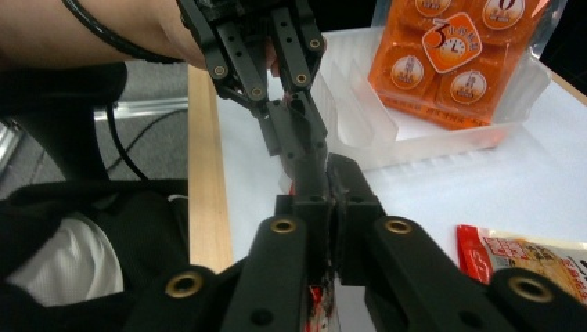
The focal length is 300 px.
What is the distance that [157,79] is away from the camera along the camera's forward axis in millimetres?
1511

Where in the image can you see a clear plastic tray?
(416,145)

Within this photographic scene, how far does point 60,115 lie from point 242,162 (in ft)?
0.93

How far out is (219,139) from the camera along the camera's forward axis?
387mm

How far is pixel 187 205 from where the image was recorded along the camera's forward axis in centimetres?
36.0

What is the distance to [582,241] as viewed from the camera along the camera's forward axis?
0.942ft

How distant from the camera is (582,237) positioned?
0.952 feet

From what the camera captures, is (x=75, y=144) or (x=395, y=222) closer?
(x=395, y=222)

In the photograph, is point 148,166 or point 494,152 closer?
point 494,152

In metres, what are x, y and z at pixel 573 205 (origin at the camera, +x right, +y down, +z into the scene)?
(0.294, 0.042, 0.313)

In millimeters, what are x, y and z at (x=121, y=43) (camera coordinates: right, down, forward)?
(-146, -104, 254)

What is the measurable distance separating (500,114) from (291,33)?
31.6cm

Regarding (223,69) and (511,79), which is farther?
(511,79)

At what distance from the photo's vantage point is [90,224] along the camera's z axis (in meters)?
0.33

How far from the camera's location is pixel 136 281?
28.9 cm

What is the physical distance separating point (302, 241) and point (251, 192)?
0.826 feet

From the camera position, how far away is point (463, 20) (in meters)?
0.31

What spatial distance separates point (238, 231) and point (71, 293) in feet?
0.50
